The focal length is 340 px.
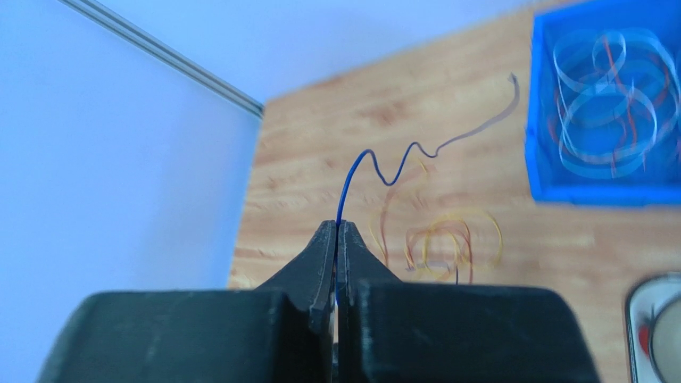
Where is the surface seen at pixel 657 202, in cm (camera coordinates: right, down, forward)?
(35.2, 1.4, 37.2)

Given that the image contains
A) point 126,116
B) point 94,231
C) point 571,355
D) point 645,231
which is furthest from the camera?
point 126,116

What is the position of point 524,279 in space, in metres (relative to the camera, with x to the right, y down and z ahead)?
(0.256, 0.122, 0.464)

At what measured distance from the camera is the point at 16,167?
630 millimetres

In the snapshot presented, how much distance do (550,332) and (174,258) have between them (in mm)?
916

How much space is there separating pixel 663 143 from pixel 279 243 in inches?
26.50

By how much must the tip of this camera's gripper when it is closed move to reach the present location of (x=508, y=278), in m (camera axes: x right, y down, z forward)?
(0.241, 0.106, 0.327)

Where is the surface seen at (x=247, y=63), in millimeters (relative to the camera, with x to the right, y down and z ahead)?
(-222, -318, 854)

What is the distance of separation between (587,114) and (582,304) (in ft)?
0.84

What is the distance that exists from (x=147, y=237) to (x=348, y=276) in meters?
0.83

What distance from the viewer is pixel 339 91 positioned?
82.3cm

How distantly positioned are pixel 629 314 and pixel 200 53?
0.94m

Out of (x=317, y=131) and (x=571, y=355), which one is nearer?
(x=571, y=355)

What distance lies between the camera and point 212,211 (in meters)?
0.91

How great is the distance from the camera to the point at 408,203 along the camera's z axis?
0.61m

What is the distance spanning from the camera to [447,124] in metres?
0.61

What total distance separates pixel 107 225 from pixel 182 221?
16.5 centimetres

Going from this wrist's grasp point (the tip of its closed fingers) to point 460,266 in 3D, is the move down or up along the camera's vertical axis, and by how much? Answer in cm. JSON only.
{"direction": "down", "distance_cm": 9.9}

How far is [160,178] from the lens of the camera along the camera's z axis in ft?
2.69

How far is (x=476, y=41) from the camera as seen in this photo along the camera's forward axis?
2.053ft

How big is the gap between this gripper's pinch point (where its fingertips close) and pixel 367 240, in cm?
50.2

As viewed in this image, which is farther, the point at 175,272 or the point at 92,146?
the point at 175,272

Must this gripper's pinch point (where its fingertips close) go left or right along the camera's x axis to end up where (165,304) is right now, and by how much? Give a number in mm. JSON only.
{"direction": "left", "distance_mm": 16}

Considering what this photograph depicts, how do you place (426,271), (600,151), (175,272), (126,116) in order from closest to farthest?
1. (600,151)
2. (426,271)
3. (126,116)
4. (175,272)

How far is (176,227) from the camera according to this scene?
84.3 cm

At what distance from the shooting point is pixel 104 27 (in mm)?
745
